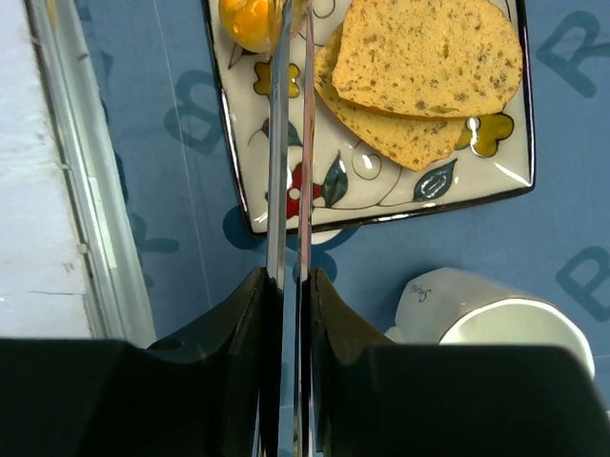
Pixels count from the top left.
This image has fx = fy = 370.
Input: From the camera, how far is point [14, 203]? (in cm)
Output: ~28.1 centimeters.
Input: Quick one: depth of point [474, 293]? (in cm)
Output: ~19.6 centimeters.
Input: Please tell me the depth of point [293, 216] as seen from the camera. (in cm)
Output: ~27.0 centimeters.
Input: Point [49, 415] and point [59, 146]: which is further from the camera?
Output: Point [59, 146].
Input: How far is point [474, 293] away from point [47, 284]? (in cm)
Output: ~30.5 centimeters.
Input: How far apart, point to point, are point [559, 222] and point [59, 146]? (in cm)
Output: ~38.7 centimeters.
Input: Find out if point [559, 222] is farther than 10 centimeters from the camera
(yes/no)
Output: Yes.
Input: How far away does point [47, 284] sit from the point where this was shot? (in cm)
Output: ~28.9 centimeters.
